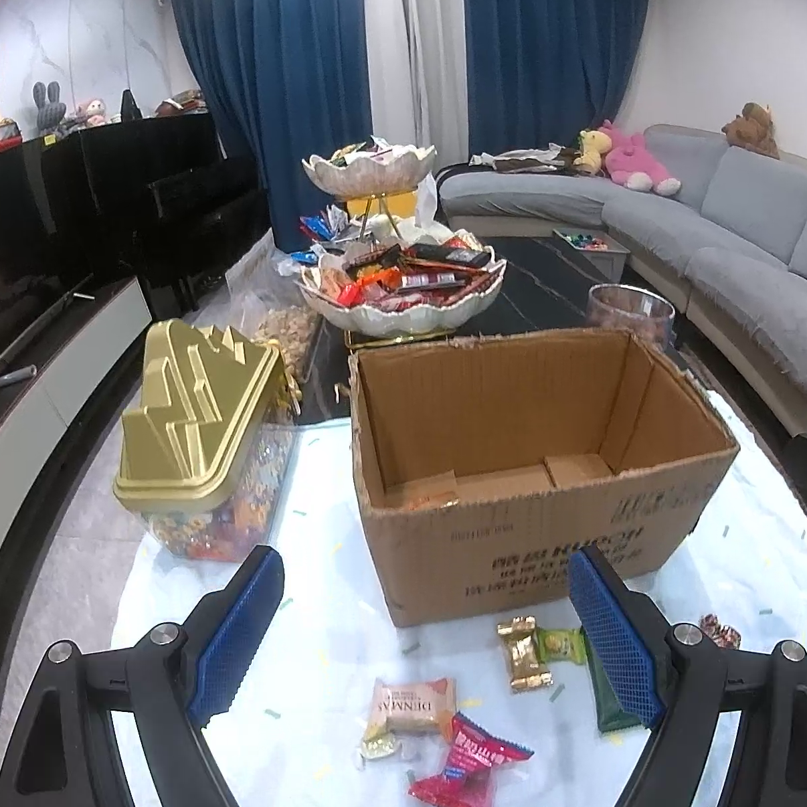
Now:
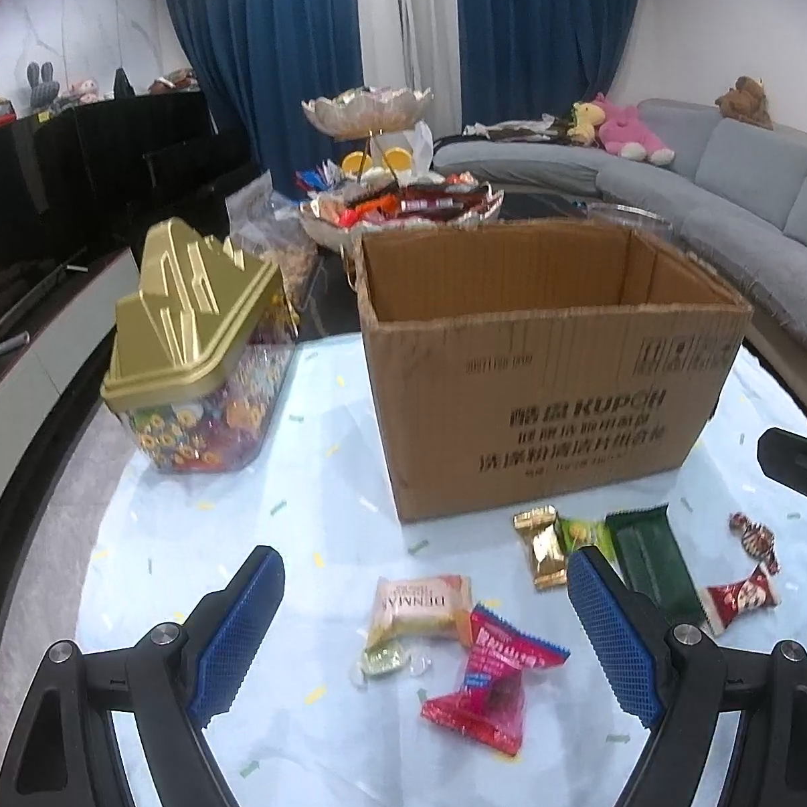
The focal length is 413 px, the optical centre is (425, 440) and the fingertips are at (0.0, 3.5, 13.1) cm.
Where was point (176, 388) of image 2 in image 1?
[186, 501]
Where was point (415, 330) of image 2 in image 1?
[404, 516]
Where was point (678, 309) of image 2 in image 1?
[660, 468]
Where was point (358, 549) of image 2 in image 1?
[357, 649]
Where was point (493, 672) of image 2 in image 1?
[467, 767]
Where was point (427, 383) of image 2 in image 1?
[416, 548]
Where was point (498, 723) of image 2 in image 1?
[472, 801]
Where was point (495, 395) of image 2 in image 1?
[478, 552]
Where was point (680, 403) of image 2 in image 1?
[658, 532]
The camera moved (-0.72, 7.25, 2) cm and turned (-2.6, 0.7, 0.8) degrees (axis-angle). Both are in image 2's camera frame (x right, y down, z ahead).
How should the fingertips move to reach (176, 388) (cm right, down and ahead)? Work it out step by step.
Match in image 1: (186, 501)
Lens distortion: too large to triangulate
Depth ≈ 24.9 cm
Right of the camera ≈ -17.4 cm
Down from the camera ≈ -3.6 cm
Offset = (right, down, depth) - fingertips = (-17.4, -3.6, 24.9) - (0.0, 3.5, 13.1) = (-17.4, -7.1, 11.8) cm
If I closed now, would that point be between the fingertips? no
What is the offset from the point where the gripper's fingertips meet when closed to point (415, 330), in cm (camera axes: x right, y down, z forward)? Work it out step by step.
Match in image 1: (404, 516)
Lens distortion: small
With the camera's turn undone = (404, 516) rotated by (2.6, -0.7, -0.8) degrees = (400, 497)
Disparity in y = 497 - 330 = 167 px
Pixels from centre = 497 - 440 = 57 px
Depth = (focal length * move down - pixels from centre * move ahead) / disparity = (413 * 7.25 - 57 * 2) / 167 = (2994.25 - 114) / 167 = 2880.25 / 167 = 17.2 cm
Right of the camera = (x - centre x) * depth / focal length = (415 - 425) * 17.2 / 413 = -0.4 cm
Down from the camera = (y - centre y) * depth / focal length = (330 - 440) * 17.2 / 413 = -4.6 cm
Offset = (right, down, depth) - fingertips = (-0.4, -4.6, 17.2) - (0.0, 3.5, 13.1) = (-0.4, -8.1, 4.1) cm
If I closed now, would that point be between the fingertips? no
